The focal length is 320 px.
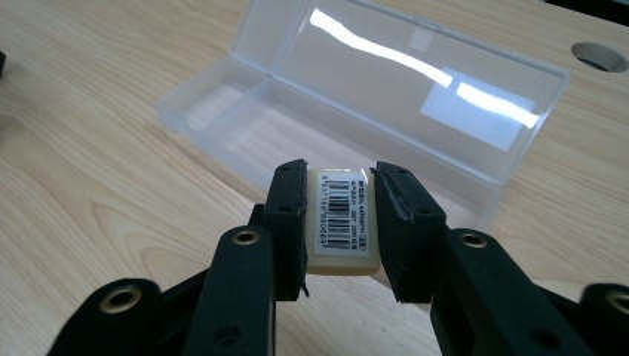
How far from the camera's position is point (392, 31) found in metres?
0.207

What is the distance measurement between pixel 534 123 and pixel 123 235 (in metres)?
0.237

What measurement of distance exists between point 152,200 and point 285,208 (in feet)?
0.463

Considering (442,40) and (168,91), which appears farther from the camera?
(168,91)

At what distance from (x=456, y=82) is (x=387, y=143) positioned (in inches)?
2.23

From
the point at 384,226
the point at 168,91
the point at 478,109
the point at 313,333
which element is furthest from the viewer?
the point at 168,91

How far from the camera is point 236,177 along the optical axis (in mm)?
202

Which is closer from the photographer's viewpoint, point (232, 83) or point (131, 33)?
point (232, 83)

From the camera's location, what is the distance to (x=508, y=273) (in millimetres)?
61

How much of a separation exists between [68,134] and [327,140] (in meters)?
0.175

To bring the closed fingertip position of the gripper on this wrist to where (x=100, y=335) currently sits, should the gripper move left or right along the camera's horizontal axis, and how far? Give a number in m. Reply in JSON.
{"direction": "left", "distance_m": 0.043}

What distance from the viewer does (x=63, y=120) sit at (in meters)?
0.223

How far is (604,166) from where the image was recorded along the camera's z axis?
221 millimetres

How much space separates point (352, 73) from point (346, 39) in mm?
23

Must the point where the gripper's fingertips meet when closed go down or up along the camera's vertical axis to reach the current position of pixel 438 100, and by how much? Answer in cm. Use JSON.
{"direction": "up", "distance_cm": 5.5}

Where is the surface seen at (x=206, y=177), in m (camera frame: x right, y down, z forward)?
(-0.067, 0.000, 0.201)

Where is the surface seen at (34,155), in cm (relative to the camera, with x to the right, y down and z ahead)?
(-17.9, -1.5, 20.5)

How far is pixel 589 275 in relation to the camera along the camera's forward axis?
17.4 centimetres

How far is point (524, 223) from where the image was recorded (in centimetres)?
19.1

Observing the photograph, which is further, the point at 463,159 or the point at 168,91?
the point at 168,91

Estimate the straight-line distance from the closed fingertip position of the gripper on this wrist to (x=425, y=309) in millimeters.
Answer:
88

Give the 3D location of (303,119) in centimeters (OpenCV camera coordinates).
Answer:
(-0.8, -4.2, 23.4)

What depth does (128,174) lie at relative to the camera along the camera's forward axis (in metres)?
0.200

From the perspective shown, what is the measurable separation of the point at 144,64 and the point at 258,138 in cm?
12.9

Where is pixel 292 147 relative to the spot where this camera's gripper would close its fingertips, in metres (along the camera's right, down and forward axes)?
(-0.023, -0.027, 0.106)

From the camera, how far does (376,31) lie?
21.1cm

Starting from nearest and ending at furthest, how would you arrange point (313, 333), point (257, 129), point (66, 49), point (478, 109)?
point (313, 333) < point (478, 109) < point (257, 129) < point (66, 49)
